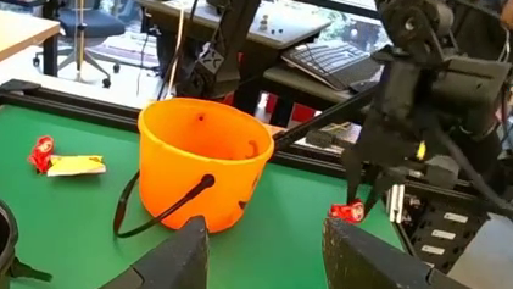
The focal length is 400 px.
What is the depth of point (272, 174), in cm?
70.9
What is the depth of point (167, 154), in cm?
46.3
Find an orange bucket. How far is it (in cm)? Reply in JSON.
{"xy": [205, 139], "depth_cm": 62.1}
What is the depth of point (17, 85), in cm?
76.3
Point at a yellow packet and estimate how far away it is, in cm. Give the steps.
Position in the image: (70, 165)
Edge pixels: (51, 165), (104, 165)
Apparent size = 104 - 51 = 53 px
Physical size: about 7.4 cm
Depth = focal length * physical size / apparent size = 400 * 7.4 / 53 = 55.8 cm
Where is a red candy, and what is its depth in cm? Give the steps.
Position in the image: (353, 211)
Edge pixels: (329, 212), (363, 212)
Apparent size = 363 - 329 = 34 px
Physical size: about 4.4 cm
Depth = focal length * physical size / apparent size = 400 * 4.4 / 34 = 51.8 cm
